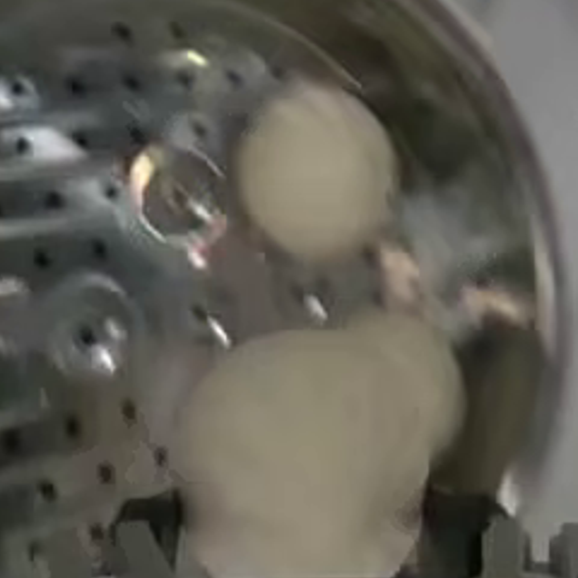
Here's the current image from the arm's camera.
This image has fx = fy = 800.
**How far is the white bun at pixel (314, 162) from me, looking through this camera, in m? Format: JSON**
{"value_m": 0.335}

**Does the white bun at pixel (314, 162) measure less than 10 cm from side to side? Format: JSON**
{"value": true}

